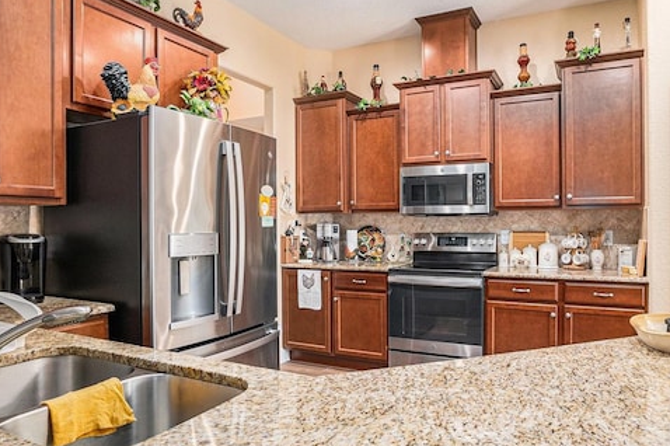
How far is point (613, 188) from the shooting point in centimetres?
324

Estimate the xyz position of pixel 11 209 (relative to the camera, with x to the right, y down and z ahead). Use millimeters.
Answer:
(-1640, -64, 2477)

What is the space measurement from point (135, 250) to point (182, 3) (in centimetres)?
210

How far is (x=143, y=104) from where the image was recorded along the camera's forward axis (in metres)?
2.46

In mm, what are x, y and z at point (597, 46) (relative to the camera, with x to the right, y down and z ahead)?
(1870, -1248, 3283)

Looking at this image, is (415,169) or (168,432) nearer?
(168,432)

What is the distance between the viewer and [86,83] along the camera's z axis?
2449 mm

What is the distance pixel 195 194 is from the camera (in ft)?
7.84

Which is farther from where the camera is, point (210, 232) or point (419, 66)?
point (419, 66)

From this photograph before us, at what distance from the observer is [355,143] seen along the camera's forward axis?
4373 mm

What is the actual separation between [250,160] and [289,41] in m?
2.33

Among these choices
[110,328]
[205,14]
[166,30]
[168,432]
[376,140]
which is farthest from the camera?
[376,140]

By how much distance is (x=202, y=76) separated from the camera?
9.30 ft

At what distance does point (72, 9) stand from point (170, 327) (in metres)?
1.61

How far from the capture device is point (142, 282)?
2155mm

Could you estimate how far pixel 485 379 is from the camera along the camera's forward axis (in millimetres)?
1040

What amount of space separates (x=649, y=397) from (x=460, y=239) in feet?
10.7

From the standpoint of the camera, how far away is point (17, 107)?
215 centimetres

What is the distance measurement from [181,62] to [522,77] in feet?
8.45

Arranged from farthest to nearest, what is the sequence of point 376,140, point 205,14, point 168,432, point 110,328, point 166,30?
point 376,140, point 205,14, point 166,30, point 110,328, point 168,432

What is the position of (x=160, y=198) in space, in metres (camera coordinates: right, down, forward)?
(-0.80, -0.11, 2.21)

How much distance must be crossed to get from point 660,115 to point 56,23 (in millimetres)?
3444

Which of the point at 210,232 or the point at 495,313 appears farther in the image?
the point at 495,313
